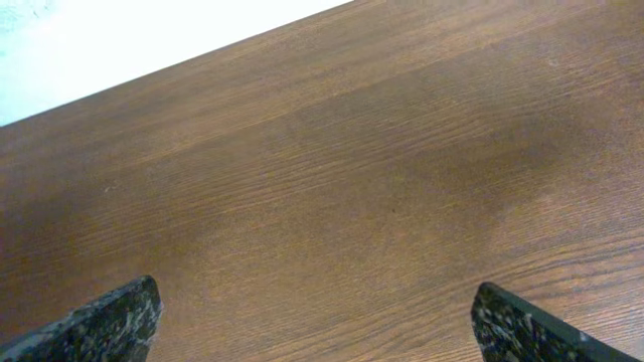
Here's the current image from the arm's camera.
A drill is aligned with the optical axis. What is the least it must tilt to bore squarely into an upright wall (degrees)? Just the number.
64
